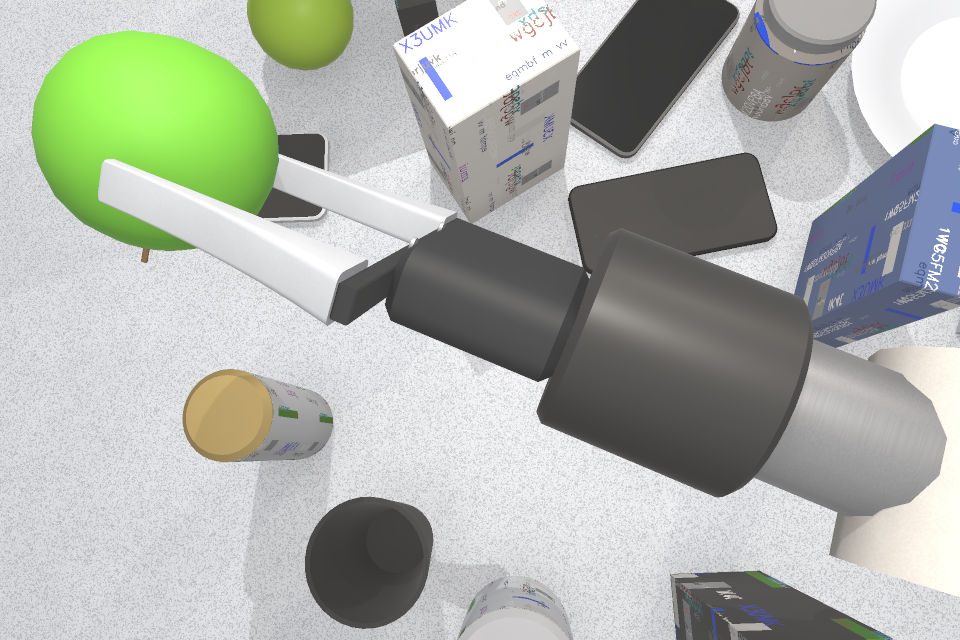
Query: Depth estimate for the phone @ [646, 68], please.
Result: 54.7 cm
Query: I need to know: is the box @ [492, 97] nearer the camera than the cup @ [369, 561] is? Return a boolean.
Result: true
Query: What's the z-distance of the can @ [254, 418] from the camera?
Result: 38.7 cm
Query: What distance separates the surface at [727, 482] from the camera?
Result: 21.4 cm
